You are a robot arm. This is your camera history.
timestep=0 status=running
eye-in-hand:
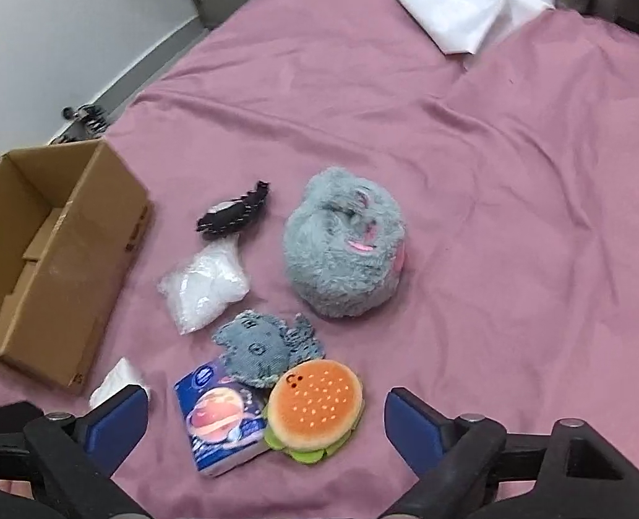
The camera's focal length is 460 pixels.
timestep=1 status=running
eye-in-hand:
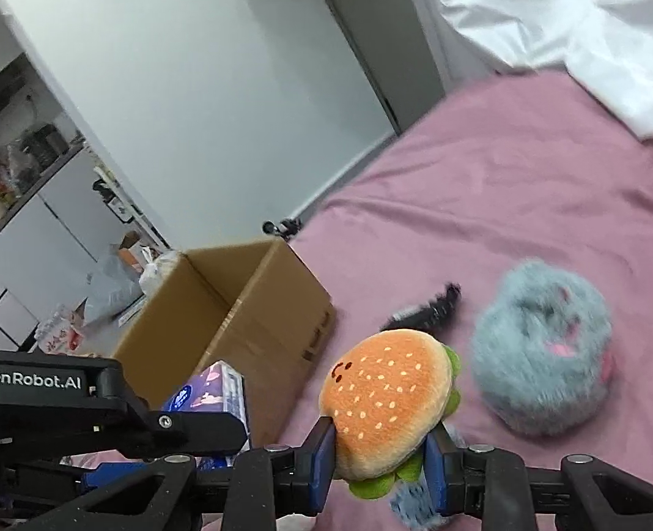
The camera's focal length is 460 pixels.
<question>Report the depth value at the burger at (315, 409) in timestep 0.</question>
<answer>About 23.8 centimetres.</answer>
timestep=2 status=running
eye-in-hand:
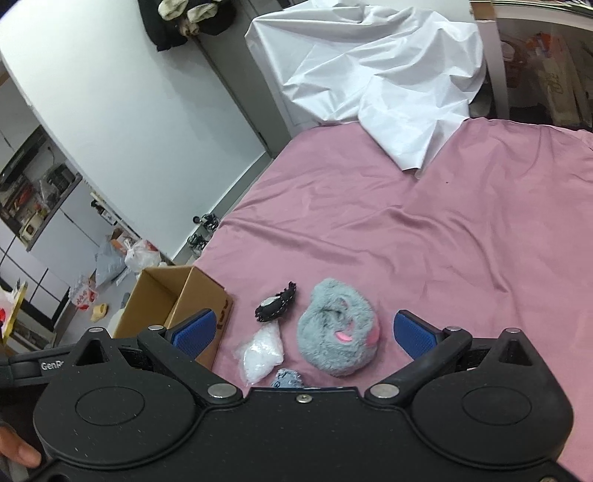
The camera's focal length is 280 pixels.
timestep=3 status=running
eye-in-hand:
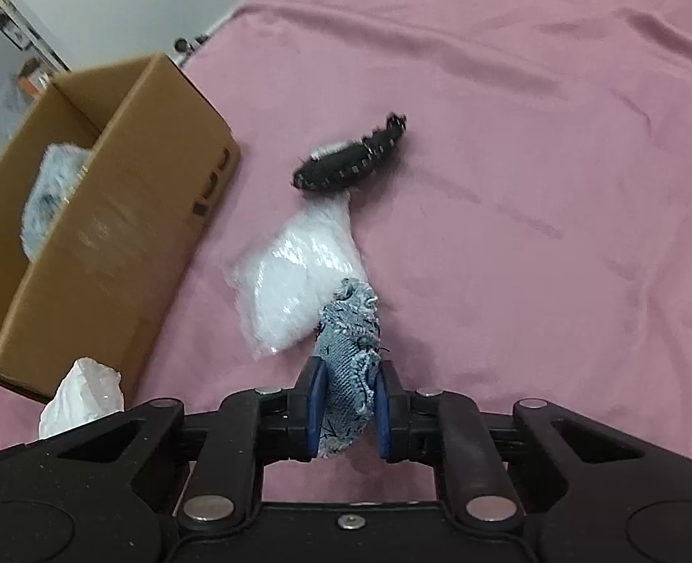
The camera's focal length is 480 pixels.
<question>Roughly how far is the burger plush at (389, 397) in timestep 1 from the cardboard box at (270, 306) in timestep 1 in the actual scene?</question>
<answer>About 22.2 centimetres.</answer>
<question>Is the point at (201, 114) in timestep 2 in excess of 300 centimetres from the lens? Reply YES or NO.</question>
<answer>NO.</answer>
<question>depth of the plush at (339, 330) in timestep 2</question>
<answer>About 24.4 centimetres.</answer>
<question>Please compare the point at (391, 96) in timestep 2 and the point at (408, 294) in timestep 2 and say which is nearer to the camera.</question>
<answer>The point at (408, 294) in timestep 2.</answer>
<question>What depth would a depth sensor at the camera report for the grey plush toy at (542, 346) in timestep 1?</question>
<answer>About 19.8 centimetres.</answer>
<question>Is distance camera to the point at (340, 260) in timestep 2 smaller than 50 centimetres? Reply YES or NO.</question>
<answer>YES.</answer>
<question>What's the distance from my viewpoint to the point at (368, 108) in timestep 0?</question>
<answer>About 41.5 centimetres.</answer>
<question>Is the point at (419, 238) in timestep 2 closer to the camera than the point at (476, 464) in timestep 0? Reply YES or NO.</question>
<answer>NO.</answer>
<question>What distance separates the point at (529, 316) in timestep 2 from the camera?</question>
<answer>About 18.8 centimetres.</answer>
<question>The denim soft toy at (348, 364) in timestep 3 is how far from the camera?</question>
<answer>About 13.3 centimetres.</answer>
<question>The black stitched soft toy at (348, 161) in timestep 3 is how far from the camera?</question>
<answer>About 23.0 centimetres.</answer>
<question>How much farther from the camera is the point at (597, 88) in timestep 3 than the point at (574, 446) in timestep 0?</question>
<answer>13.2 centimetres.</answer>
